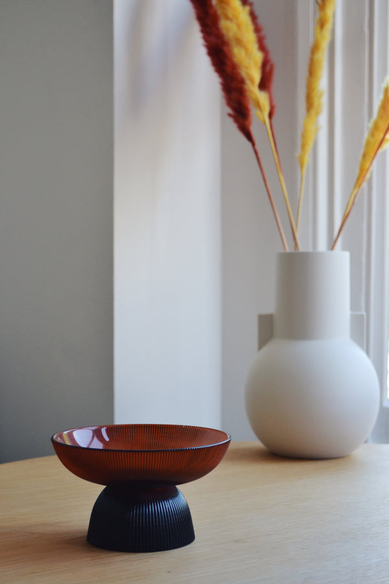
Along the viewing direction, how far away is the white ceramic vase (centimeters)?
approx. 133 centimetres
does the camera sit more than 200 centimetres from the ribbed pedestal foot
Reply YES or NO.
NO
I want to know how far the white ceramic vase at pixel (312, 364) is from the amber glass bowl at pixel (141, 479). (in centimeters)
approx. 43 centimetres
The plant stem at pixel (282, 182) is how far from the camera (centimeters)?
approx. 145 centimetres
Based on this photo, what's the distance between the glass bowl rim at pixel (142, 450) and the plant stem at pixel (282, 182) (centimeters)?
approx. 59 centimetres
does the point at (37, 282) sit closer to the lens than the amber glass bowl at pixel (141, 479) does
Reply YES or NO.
NO
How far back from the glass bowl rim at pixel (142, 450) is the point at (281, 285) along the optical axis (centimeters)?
approx. 41 centimetres
